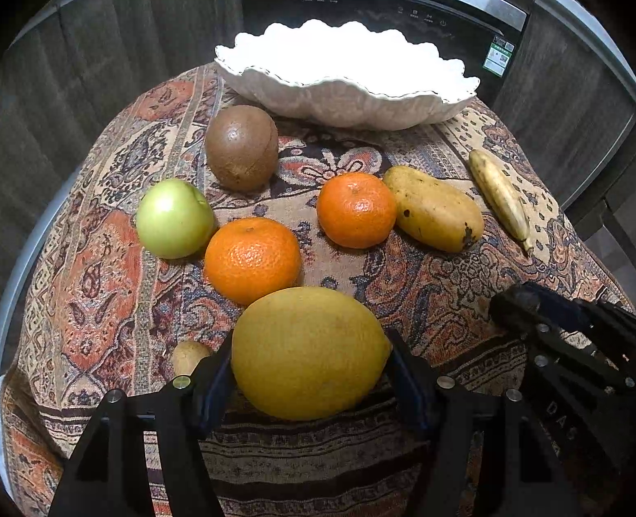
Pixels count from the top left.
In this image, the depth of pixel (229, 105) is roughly 23.3 cm.
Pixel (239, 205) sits 16.6 cm from the camera.
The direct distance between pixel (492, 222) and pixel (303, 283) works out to 16.2 cm.
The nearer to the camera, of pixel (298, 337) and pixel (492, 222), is pixel (298, 337).
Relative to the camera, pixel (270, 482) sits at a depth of 8.6 cm.
